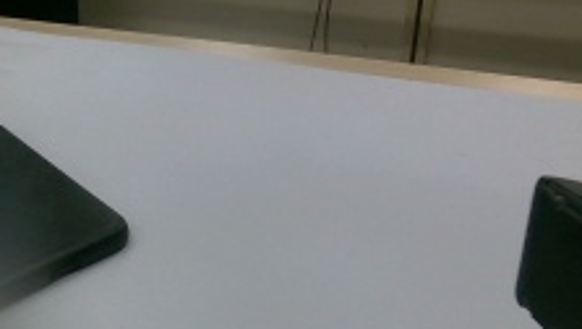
Which is at less depth: the spot at pixel (343, 37) or the spot at pixel (554, 139)?
[A] the spot at pixel (554, 139)
[B] the spot at pixel (343, 37)
A
Camera-to-spot at pixel (105, 9) range?
[A] 1.79 m
[B] 3.46 m
A
For the spot at pixel (570, 296) and the spot at pixel (228, 113), whose distance to the camera is larger?
[A] the spot at pixel (228, 113)
[B] the spot at pixel (570, 296)
A
Estimate the camera's range to the spot at pixel (230, 304).
[A] 0.23 m
[B] 0.05 m
[C] 0.08 m
[D] 0.14 m
A
camera to the spot at pixel (63, 293) distance pls
[A] 0.41 m
[B] 0.22 m
B
Give me the direct distance from the spot at pixel (228, 113) to the spot at pixel (63, 293).
[A] 0.20 m
[B] 0.36 m
[C] 0.11 m
A
